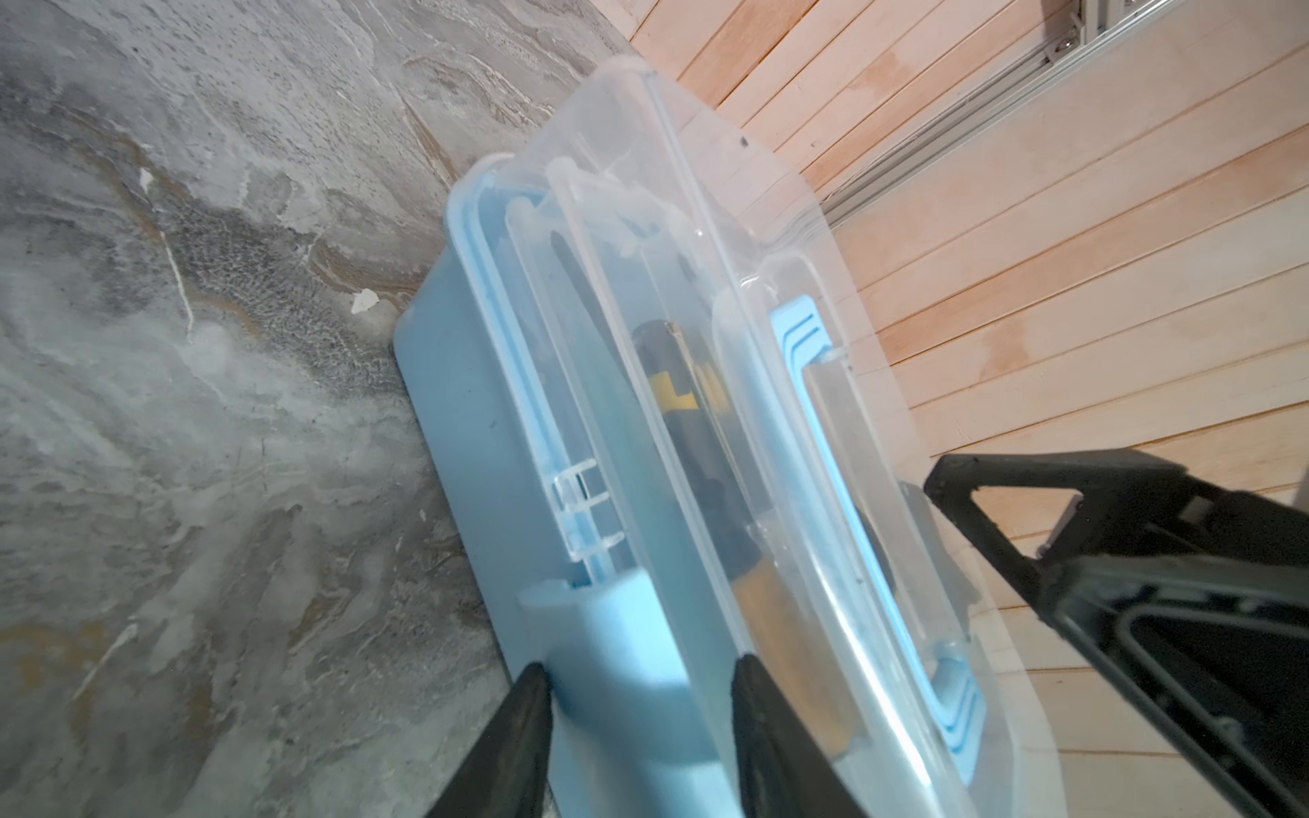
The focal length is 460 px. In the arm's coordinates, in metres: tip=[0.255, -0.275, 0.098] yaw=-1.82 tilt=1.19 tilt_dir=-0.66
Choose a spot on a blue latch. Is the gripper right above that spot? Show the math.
Blue latch: pixel (615, 639)
Where the gripper would land: (638, 686)
Error right in the image ≈ -0.011 m
Error up in the image ≈ 0.007 m
Image right, in the arm's axes = (cos(yaw), sin(yaw)) = (cos(-1.82), sin(-1.82)) = (-0.247, -0.969)
Image up, in the arm's axes = (-sin(yaw), cos(yaw)) = (0.969, -0.247)
Move = error right × image right + error up × image up = -0.011 × (-0.247, -0.969) + 0.007 × (0.969, -0.247) = (0.009, 0.009) m
New position = tip + move = (0.255, -0.275) + (0.009, 0.009) = (0.264, -0.266) m
Length of the move = √(0.009² + 0.009²) = 0.013 m
Lined up (within 0.02 m)? 0.013 < 0.02, so yes
